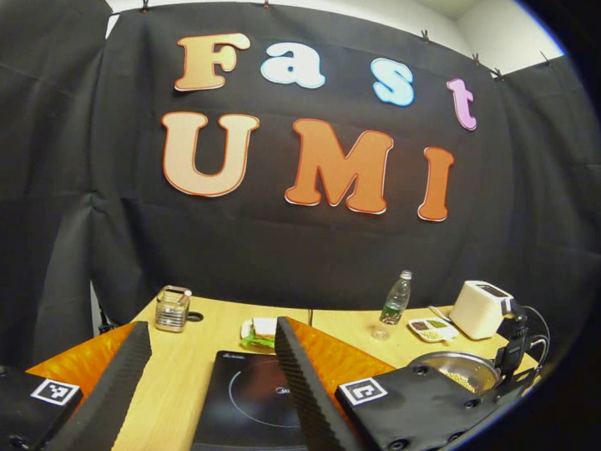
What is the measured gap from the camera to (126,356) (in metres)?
0.084

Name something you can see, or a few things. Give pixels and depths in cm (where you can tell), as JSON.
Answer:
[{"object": "wooden table", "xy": [177, 404], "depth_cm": 30.9}, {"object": "induction cooktop", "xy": [250, 416]}]

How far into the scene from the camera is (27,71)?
25.4cm

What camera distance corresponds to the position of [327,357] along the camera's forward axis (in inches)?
4.18

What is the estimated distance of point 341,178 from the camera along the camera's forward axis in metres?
0.826

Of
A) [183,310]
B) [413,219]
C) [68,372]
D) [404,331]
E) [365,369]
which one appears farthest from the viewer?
[413,219]

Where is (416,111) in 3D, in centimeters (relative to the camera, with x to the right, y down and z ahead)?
(47.7, -44.9, 85.7)

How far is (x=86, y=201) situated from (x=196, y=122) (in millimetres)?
452

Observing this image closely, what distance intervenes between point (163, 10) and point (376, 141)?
3.268 ft

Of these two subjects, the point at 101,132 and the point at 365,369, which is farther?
the point at 101,132

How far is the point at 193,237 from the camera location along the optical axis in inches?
30.45

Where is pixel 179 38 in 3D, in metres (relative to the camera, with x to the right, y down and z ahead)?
(-0.365, -0.766, 0.662)

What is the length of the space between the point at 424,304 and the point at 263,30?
131.3cm

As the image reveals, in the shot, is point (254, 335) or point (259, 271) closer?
point (254, 335)

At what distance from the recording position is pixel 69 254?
1.760ft

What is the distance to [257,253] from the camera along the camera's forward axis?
2.668 ft

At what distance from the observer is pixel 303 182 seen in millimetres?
805

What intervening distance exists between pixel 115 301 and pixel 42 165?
23.31 inches
